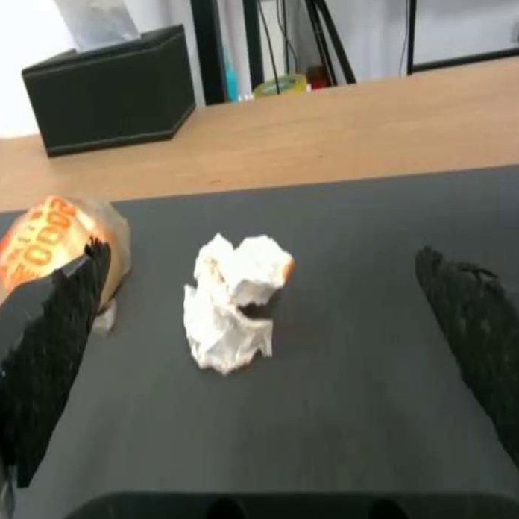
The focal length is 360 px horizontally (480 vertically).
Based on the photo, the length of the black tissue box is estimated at 23.1 cm.
